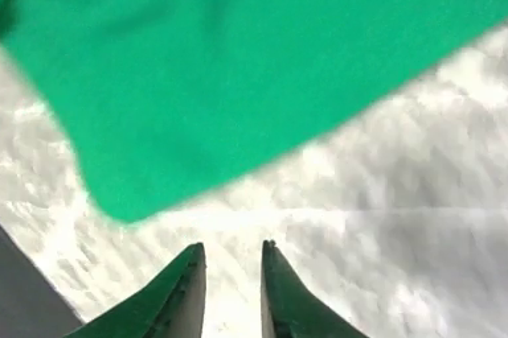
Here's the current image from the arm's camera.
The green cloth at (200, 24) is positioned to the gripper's left.
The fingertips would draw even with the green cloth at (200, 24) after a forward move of 3in.
